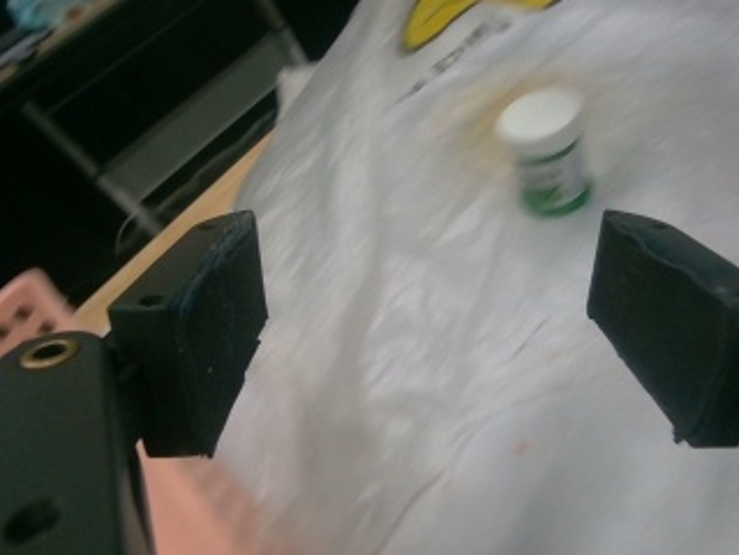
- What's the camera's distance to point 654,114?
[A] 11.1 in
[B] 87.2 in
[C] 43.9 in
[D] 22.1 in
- [A]
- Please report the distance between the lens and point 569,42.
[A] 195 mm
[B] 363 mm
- [B]
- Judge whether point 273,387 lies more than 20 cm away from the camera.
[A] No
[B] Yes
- [B]
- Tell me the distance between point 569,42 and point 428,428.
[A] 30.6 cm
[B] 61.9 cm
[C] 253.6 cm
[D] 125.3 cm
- [A]
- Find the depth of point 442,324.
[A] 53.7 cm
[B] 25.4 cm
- [B]
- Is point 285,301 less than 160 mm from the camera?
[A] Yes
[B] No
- [B]
